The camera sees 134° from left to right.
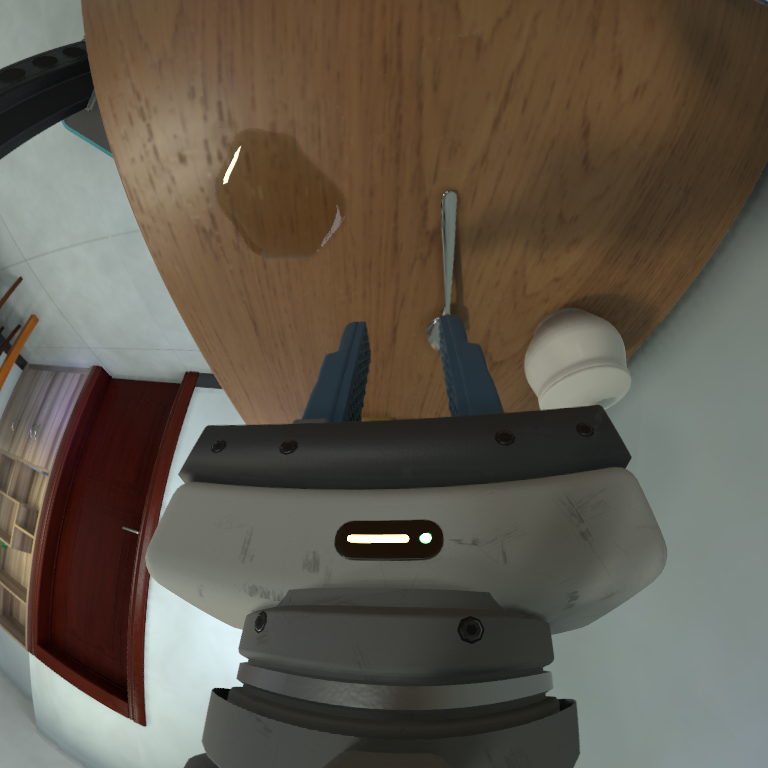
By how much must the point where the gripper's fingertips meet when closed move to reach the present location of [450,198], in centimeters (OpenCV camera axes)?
(2.8, -8.2, 0.3)

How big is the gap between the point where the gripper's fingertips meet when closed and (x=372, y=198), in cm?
8.6

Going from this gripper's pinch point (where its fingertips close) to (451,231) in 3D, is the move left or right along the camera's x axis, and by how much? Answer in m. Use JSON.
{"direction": "right", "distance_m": 0.031}

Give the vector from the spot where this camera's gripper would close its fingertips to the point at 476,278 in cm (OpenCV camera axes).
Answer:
(5.6, -5.1, 5.6)

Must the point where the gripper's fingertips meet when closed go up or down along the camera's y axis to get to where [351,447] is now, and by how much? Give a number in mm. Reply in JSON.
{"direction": "down", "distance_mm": 39}

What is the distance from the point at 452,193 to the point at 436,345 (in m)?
0.133

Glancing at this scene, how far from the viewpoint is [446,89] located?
0.369ft

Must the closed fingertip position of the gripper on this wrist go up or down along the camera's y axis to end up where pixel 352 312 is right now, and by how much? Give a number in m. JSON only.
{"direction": "up", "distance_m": 0.032}

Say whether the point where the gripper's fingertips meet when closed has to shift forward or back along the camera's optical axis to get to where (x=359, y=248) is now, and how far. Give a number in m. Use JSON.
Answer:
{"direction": "forward", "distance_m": 0.040}

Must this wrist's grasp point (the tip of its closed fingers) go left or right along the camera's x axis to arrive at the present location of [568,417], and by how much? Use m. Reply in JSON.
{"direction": "right", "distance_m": 0.035}

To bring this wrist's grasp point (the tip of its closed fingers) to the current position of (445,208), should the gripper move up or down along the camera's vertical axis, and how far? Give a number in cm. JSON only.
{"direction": "up", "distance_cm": 7.9}

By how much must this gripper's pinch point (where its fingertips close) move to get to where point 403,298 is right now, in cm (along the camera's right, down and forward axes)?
(0.5, -4.0, 7.7)

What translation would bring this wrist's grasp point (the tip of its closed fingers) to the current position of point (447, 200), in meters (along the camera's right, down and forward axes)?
(0.027, -0.082, 0.004)

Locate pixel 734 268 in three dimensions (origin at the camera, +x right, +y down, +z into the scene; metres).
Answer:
(0.286, -0.094, 0.144)

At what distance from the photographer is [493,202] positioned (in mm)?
167

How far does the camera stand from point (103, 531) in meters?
1.319

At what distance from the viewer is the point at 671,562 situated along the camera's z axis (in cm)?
18.8

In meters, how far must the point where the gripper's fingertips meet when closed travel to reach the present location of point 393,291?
0.083
